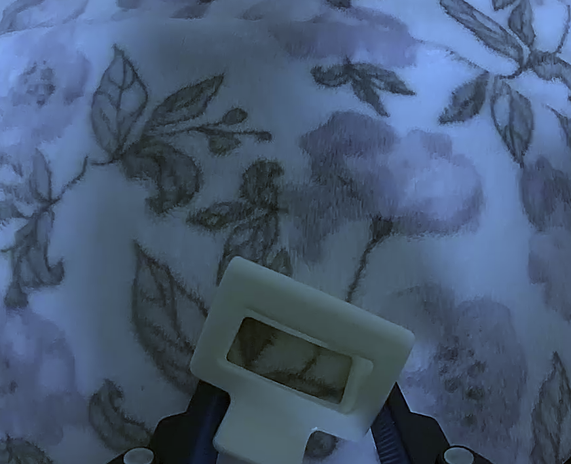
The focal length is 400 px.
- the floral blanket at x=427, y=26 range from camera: 16.0 centimeters
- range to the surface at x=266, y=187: 13.8 centimeters
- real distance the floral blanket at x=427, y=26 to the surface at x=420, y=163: 7.4 centimeters
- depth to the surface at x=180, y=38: 15.7 centimeters
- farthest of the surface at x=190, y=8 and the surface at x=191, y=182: the surface at x=190, y=8
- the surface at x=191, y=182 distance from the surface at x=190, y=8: 9.3 centimeters
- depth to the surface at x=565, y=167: 14.0 centimeters
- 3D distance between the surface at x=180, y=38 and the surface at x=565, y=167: 17.3 centimeters
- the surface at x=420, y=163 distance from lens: 14.0 centimeters
